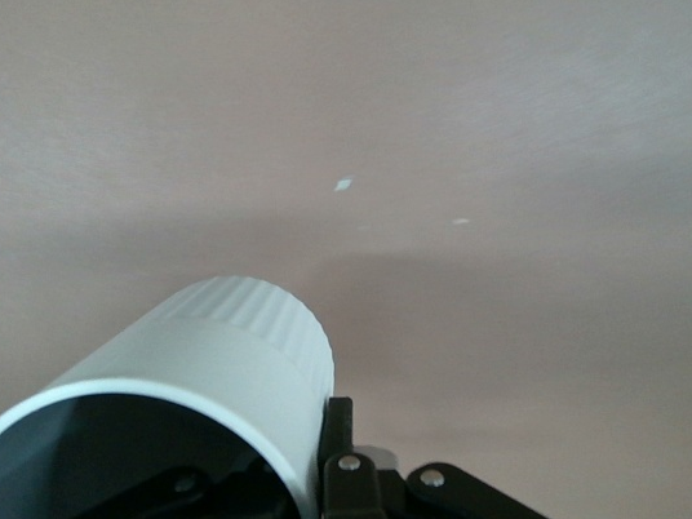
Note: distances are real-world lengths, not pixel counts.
The vector from the spot at pixel (568, 17) to the spot at pixel (13, 195) has a length of 0.310 metres.
The camera sees the spot at pixel (323, 366) at a depth of 0.164 metres.
For the spot at pixel (568, 17) versus the spot at pixel (239, 309), closer to the camera is the spot at pixel (239, 309).
In camera coordinates, the spot at pixel (13, 195) has a depth of 0.275 metres.
The camera's distance to the spot at pixel (576, 217) comes out to 0.262 metres.
The camera depth at the spot at pixel (345, 319) is 0.279 metres.
distance from the spot at pixel (345, 319) to the spot at pixel (239, 309) is roughly 0.133 metres
As the crow flies, the spot at pixel (576, 217) to the spot at pixel (323, 366) is 0.172 metres.
